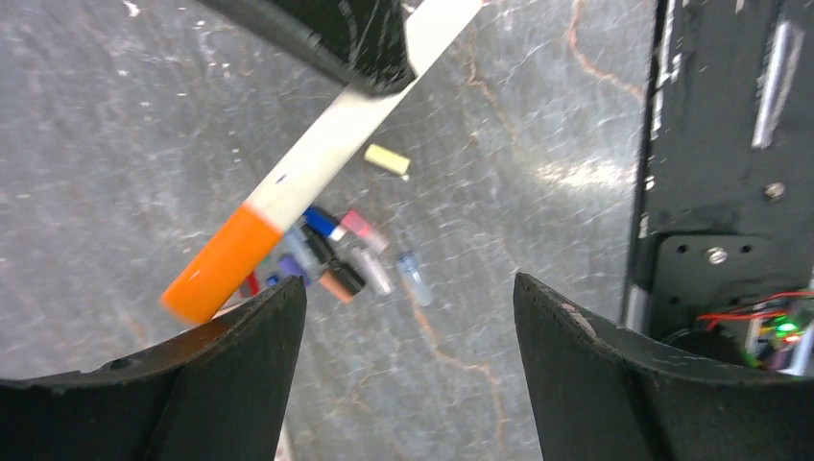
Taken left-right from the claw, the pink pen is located 41 mm to the left.
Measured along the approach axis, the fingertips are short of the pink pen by 123 mm.
